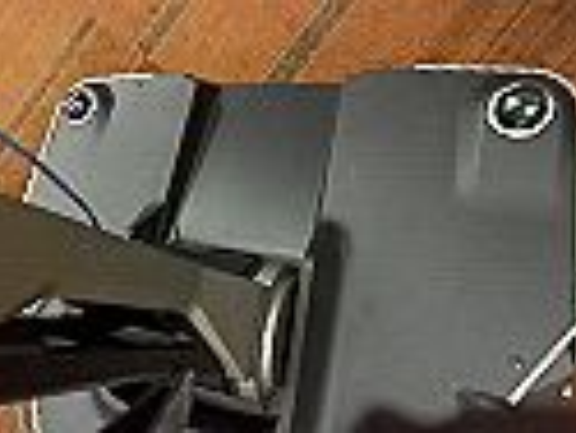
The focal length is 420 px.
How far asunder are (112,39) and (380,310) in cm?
88.0

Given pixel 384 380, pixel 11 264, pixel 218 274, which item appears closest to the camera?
pixel 11 264

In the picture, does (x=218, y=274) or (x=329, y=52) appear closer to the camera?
(x=218, y=274)

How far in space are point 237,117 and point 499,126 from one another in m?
0.291

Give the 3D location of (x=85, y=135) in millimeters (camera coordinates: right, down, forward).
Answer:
(-277, -110, 552)

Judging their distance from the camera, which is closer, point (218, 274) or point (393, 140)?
point (218, 274)

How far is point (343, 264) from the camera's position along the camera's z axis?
1.327 ft

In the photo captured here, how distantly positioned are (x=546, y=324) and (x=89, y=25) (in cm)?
106.0

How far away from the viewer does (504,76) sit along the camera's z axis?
0.411 m

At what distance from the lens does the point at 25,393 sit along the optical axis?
0.175 meters

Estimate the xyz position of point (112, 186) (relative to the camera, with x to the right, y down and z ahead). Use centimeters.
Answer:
(-22.4, -3.8, 51.9)

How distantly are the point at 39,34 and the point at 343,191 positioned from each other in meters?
0.985

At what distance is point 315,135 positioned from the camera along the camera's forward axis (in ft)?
1.557

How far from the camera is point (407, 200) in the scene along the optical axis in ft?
1.344

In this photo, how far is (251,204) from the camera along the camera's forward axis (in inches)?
18.97

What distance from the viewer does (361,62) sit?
2.453 ft

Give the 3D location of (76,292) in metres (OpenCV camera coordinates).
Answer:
(-0.097, 0.035, 0.185)

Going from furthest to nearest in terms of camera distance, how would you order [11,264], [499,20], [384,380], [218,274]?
1. [499,20]
2. [384,380]
3. [218,274]
4. [11,264]

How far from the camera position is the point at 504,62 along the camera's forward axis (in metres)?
0.675

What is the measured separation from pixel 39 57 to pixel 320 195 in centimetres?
93.3

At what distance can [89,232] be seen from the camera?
0.634 feet

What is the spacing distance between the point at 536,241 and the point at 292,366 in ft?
0.805

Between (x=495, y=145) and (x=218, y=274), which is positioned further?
(x=495, y=145)
